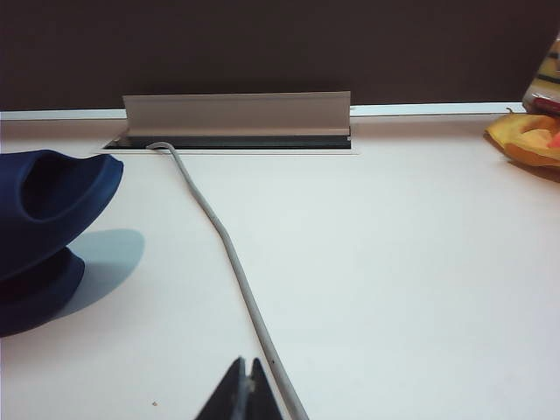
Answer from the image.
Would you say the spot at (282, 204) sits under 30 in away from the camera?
Yes
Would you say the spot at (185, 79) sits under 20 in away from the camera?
No
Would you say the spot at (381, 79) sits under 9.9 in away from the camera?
No
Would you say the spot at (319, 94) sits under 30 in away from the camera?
Yes
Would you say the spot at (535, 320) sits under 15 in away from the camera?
Yes
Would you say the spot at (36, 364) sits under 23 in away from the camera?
Yes
